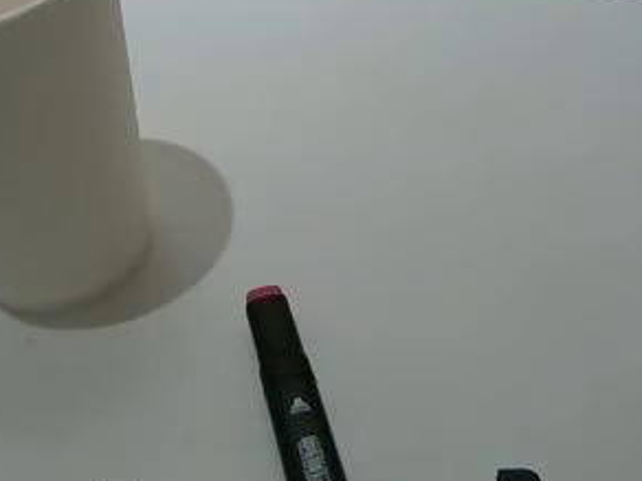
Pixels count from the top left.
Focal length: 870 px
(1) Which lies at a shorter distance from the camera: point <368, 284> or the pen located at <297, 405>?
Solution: The pen located at <297, 405>
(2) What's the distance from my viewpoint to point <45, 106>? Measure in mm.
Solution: Around 227 millimetres
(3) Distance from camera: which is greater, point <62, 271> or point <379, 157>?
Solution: Point <379, 157>
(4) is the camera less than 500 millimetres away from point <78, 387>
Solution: Yep
